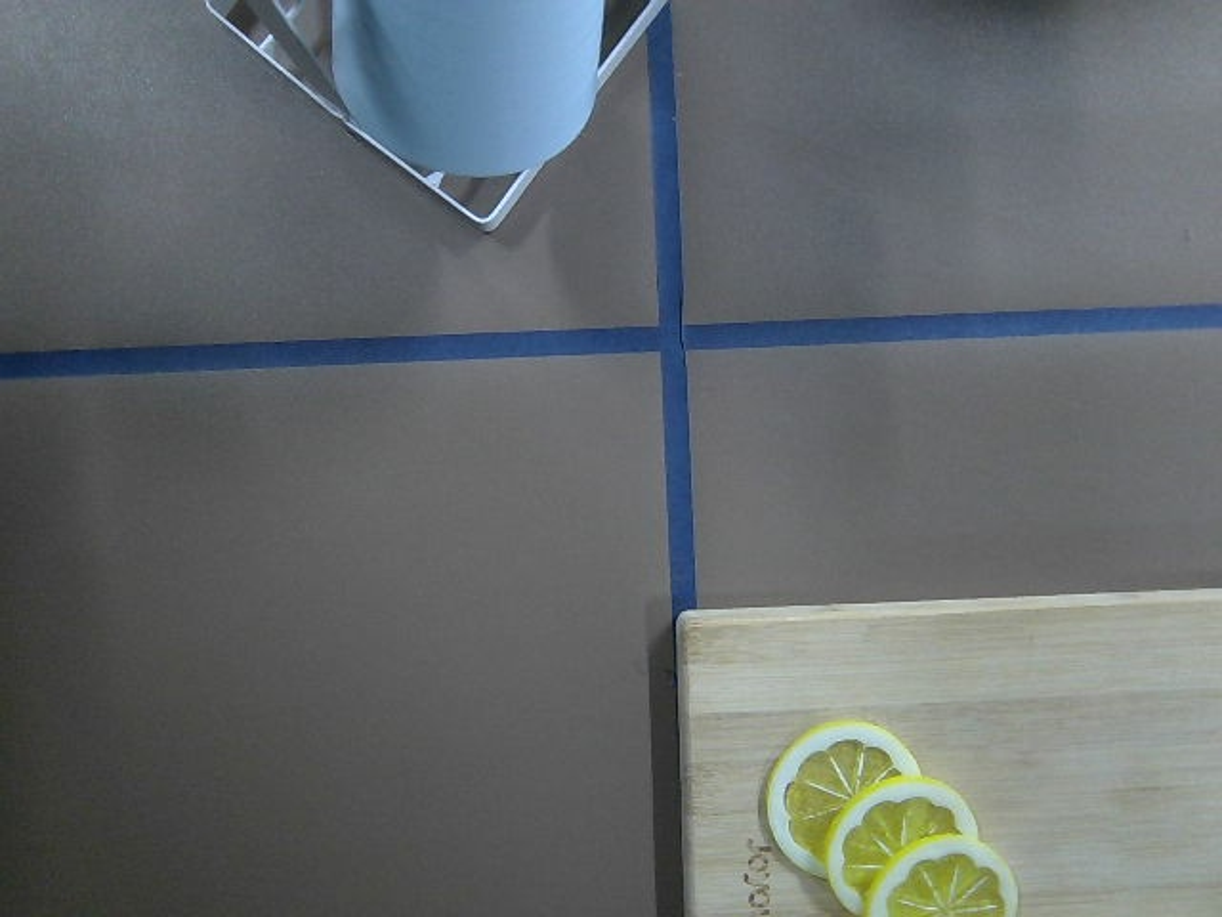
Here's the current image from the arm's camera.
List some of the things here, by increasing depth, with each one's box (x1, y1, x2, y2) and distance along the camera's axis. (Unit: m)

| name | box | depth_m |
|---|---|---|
| light blue cup | [332, 0, 603, 176] | 0.223 |
| yellow lemon slice | [825, 776, 978, 915] | 0.328 |
| yellow lemon slice | [764, 720, 920, 877] | 0.332 |
| wooden cutting board | [680, 590, 1222, 917] | 0.338 |

